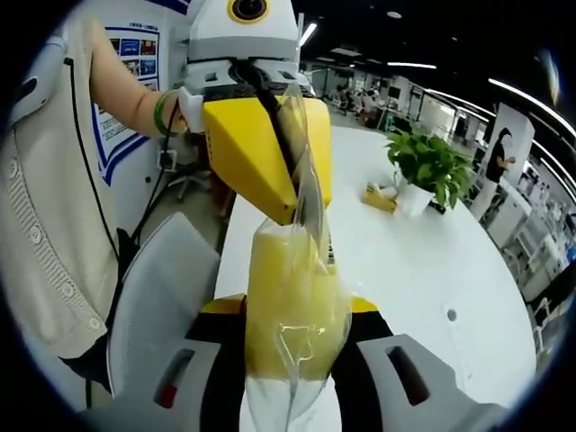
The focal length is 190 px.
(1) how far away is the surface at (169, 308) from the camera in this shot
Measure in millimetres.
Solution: 280 millimetres.
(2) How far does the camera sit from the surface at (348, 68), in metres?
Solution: 4.327 metres.
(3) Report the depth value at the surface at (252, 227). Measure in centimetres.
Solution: 54.2 centimetres.
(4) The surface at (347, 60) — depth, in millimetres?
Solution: 4147 millimetres.
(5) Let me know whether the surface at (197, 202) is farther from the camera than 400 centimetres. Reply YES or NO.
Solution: NO.
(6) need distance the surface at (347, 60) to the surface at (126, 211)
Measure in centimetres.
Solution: 628.9 centimetres.
